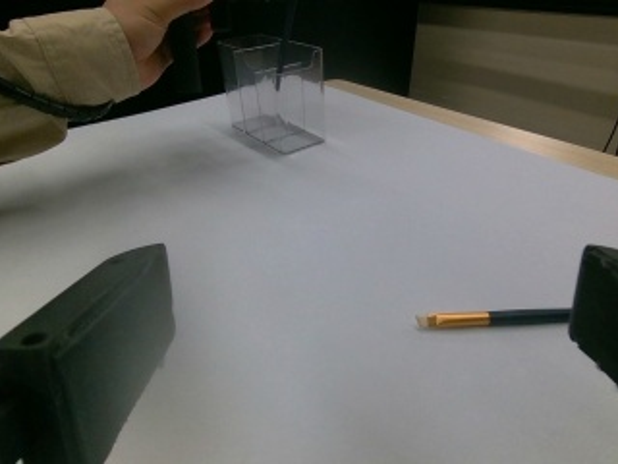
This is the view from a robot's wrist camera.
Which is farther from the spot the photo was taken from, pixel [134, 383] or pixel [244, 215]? pixel [244, 215]
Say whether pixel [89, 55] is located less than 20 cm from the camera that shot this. No
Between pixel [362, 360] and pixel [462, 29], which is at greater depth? pixel [462, 29]
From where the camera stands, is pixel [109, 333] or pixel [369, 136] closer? pixel [109, 333]
